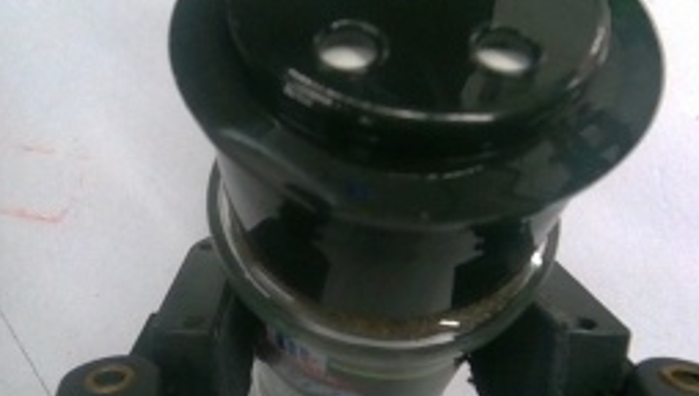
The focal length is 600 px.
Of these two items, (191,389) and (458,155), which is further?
(191,389)

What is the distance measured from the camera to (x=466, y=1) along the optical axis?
4.5 cm

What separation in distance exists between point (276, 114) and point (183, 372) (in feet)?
0.115

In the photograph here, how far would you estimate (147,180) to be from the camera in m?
0.168

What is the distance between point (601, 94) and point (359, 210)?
19 mm

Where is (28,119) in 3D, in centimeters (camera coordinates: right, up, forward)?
(-9.8, 2.4, 17.8)

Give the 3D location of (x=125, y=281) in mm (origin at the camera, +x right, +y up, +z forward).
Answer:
(-58, -21, 148)

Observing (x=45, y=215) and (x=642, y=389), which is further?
(x=45, y=215)

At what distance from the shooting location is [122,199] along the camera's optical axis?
163 millimetres

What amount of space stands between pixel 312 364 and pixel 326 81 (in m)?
0.034

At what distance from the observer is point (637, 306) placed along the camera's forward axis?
154mm

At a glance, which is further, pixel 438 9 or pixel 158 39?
pixel 158 39

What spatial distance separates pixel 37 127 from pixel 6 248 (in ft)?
0.140

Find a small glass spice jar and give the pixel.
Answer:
[414, 81]

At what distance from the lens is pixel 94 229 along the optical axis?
0.515ft

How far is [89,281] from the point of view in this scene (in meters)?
0.148

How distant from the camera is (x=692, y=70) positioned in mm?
205

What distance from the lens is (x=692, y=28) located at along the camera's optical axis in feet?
0.711
